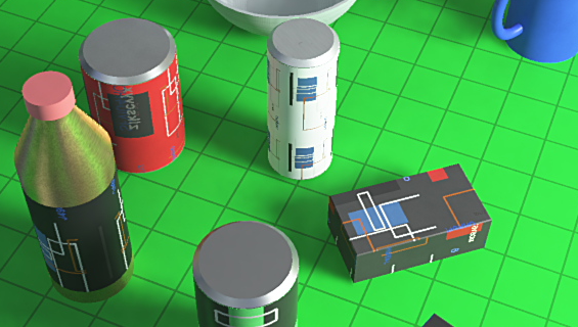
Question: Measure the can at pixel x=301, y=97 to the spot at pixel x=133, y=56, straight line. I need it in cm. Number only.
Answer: 13.0

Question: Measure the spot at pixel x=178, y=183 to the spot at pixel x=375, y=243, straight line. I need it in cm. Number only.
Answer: 17.9

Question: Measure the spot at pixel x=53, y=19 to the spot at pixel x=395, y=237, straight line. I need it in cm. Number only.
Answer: 41.3

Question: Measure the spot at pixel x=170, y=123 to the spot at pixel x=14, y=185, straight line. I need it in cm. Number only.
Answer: 14.0

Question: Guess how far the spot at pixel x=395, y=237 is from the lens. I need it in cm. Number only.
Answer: 71.7

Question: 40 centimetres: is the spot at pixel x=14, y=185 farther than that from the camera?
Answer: yes

